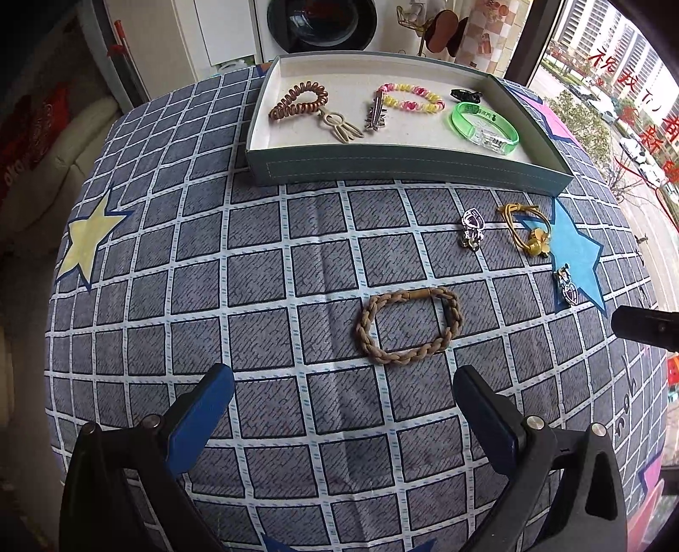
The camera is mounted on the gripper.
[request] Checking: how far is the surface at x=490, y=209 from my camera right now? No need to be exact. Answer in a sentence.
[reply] The surface at x=490, y=209 is at a depth of 0.18 m.
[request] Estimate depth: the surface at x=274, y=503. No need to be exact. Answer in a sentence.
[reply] The camera is separated from the surface at x=274, y=503 by 0.11 m.
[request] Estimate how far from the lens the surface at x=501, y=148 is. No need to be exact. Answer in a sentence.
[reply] Relative to the camera, the surface at x=501, y=148 sits at a depth of 0.19 m.
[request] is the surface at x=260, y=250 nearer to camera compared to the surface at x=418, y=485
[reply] No.
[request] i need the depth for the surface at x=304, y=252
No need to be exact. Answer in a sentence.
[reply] The camera sees the surface at x=304, y=252 at a depth of 0.16 m.
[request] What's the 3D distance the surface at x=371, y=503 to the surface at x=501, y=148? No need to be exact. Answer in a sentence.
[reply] The surface at x=371, y=503 and the surface at x=501, y=148 sit about 0.30 m from each other.
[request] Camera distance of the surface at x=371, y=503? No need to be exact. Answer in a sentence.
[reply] The distance between the lens and the surface at x=371, y=503 is 0.11 m.
